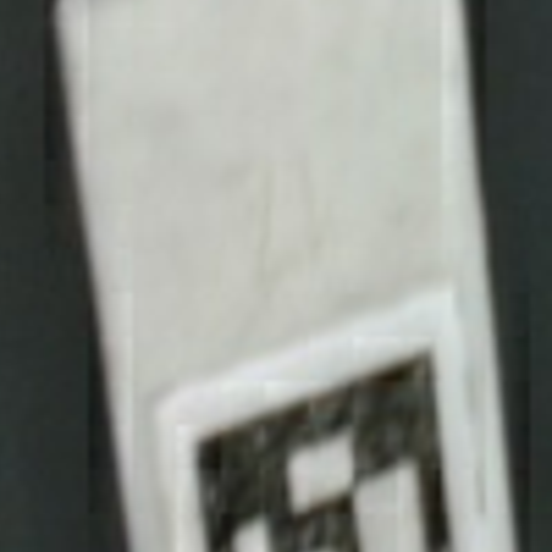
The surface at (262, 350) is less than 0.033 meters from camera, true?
no

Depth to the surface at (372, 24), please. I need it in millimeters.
Approximately 69 millimeters.

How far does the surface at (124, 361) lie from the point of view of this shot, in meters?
That's 0.072 meters.

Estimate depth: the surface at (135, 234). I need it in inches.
Roughly 2.8 inches.

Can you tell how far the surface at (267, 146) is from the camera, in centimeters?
About 7.0 centimeters from the camera.

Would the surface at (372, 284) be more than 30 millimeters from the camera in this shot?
yes

